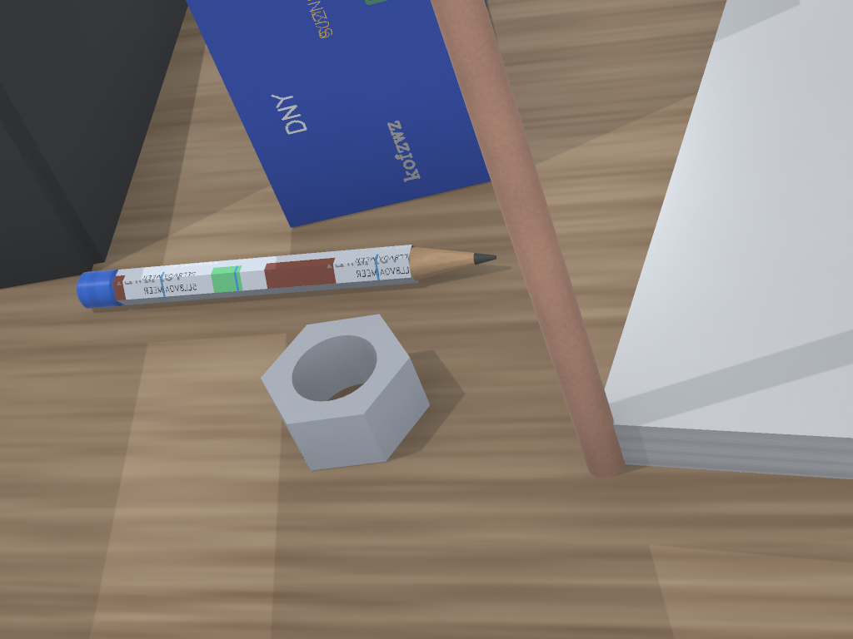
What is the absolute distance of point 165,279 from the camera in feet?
1.38

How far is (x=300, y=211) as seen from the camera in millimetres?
430

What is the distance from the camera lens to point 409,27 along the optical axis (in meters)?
0.39

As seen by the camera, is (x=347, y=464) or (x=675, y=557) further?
(x=347, y=464)

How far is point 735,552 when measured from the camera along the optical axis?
31.6 cm

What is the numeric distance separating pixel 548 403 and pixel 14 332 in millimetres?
164

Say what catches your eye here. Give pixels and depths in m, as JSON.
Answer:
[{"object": "pencil", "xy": [270, 275], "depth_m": 0.409}]

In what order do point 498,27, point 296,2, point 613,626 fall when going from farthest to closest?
point 498,27 > point 296,2 > point 613,626

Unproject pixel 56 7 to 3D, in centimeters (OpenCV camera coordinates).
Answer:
(-10.5, -8.9, 44.3)

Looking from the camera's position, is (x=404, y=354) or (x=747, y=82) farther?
(x=747, y=82)

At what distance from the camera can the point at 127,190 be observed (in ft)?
1.54

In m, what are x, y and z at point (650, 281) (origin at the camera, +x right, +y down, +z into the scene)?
(0.052, -0.009, 0.359)

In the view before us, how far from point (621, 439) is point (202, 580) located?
0.326 feet

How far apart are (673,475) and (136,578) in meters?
0.12

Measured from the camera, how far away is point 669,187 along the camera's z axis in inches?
14.99

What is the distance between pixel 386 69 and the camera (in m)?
0.40

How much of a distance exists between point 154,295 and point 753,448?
0.576 ft

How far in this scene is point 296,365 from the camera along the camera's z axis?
0.37 meters
